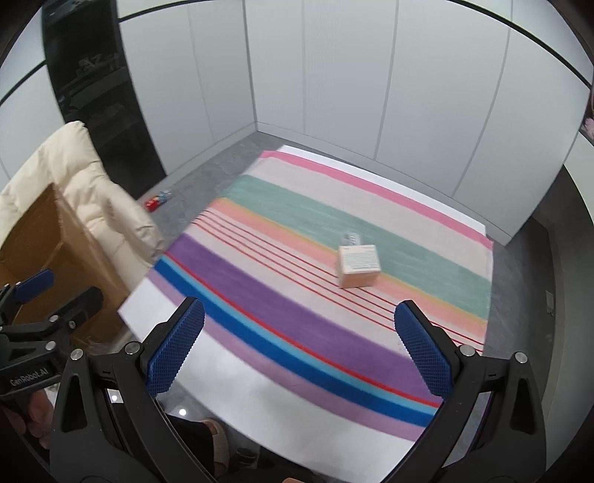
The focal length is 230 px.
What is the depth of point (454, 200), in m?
0.985
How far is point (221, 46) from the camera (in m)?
0.930
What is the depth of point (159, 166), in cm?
108.2
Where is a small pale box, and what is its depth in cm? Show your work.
Location: (358, 267)
Edge pixels: (337, 267), (380, 265)
Size in the image = √((380 - 337)² + (267 - 265)²) = 43 px
True size ≈ 5.9 cm
Depth = focal length · true size / size in the image = 230 · 5.9 / 43 = 31.6 cm
